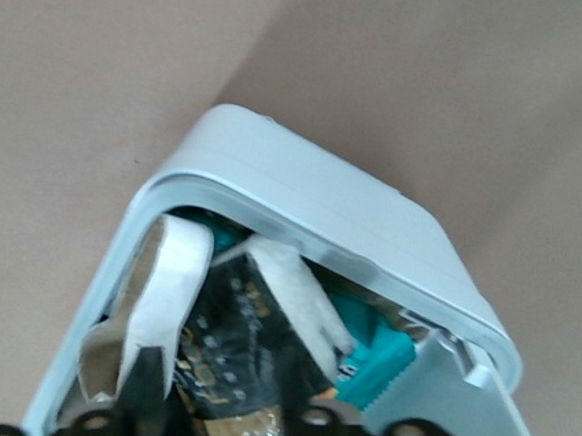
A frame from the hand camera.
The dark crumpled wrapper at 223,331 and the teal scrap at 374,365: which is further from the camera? the teal scrap
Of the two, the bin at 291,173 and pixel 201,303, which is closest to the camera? pixel 201,303
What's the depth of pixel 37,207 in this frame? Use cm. roughly 30.1 centimeters
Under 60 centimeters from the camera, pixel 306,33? yes
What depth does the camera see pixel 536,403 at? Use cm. roughly 35.8 centimeters
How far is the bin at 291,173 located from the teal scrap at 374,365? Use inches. roughly 3.2 inches
